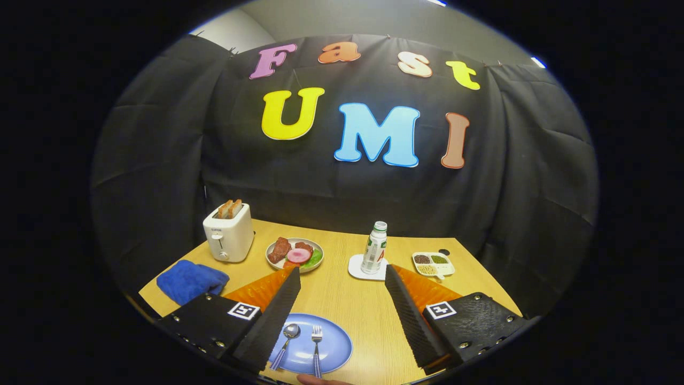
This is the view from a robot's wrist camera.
The z-distance from the camera to the food plate at column 295, row 254 is 55.4 cm.
The z-distance from the camera to the divided dish at column 433, row 263 is 54.7 cm.
The z-distance from the camera to the bottle at column 374, row 249 is 48.7 cm.
